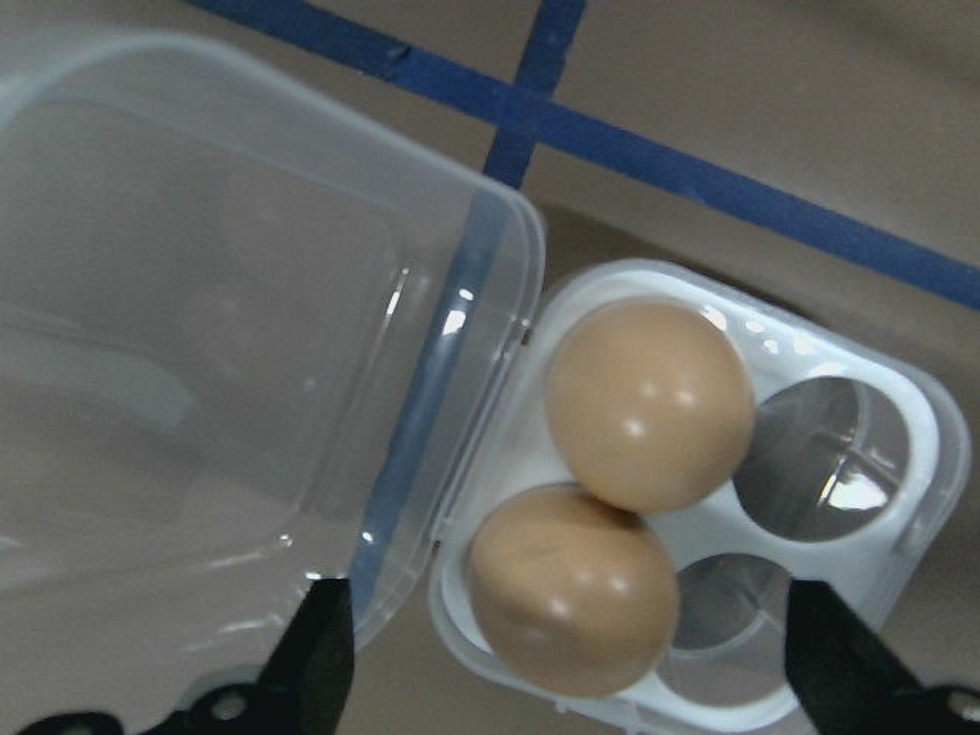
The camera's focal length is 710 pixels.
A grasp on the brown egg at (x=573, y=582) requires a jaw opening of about 4.4 cm.
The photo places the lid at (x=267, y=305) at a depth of 17.7 cm.
